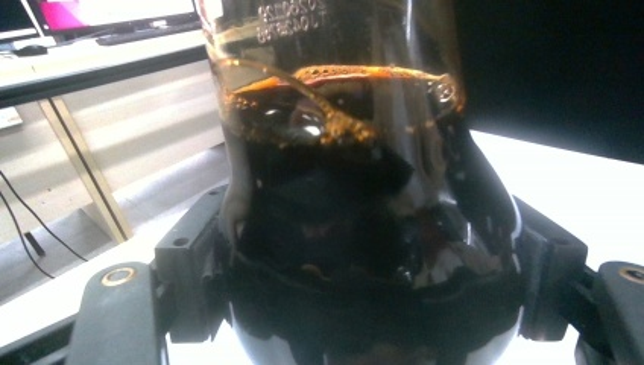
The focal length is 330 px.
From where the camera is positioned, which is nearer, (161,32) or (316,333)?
(316,333)

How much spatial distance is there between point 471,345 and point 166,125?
4.916ft

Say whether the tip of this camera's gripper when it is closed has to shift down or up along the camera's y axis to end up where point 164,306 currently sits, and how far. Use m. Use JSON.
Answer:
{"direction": "down", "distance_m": 0.017}

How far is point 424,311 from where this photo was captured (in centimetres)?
6.1

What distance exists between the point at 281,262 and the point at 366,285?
17 mm

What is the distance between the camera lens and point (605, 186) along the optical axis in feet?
1.112

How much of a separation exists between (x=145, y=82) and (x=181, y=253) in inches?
55.28

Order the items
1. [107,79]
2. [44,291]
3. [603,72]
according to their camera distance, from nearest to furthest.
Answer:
1. [44,291]
2. [603,72]
3. [107,79]

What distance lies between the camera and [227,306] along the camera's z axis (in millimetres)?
77

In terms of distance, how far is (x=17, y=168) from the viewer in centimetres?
101.8

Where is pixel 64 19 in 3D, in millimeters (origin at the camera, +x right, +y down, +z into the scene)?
(-959, -609, 1217)

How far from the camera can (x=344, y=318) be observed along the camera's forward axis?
62 mm

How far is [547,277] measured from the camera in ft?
0.228

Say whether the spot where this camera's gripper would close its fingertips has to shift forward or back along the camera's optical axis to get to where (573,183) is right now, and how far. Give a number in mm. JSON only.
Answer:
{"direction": "forward", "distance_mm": 233}

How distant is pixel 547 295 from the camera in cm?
7.1

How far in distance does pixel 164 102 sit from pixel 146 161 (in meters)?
0.255

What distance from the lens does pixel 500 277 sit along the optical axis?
65 millimetres

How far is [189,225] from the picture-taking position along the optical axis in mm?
76

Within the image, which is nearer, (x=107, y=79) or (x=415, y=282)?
(x=415, y=282)

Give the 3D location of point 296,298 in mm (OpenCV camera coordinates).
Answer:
(-5, 22, 64)

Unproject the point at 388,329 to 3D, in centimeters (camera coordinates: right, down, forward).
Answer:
(1.2, 2.7, 6.2)

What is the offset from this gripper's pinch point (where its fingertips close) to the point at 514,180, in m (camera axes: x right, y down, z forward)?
(0.202, -0.010, 0.248)

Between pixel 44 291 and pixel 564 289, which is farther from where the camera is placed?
pixel 44 291

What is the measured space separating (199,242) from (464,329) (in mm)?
57

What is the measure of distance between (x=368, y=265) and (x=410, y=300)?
10mm

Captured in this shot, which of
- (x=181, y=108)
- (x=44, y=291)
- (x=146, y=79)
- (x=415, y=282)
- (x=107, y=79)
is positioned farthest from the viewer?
(x=181, y=108)

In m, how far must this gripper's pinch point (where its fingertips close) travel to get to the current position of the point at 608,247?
0.278
